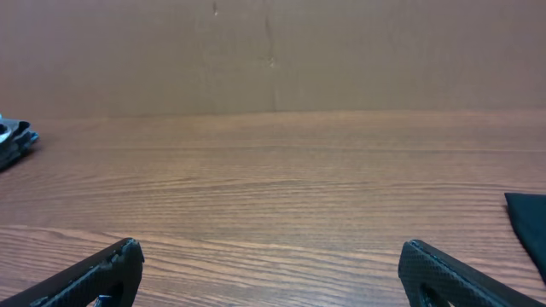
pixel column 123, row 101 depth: 675 millimeters
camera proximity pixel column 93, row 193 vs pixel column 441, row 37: pixel column 93, row 193
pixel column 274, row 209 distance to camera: 359 millimeters
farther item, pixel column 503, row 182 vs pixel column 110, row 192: pixel column 110, row 192
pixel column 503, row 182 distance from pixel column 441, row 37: 281 millimeters
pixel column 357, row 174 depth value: 403 millimeters
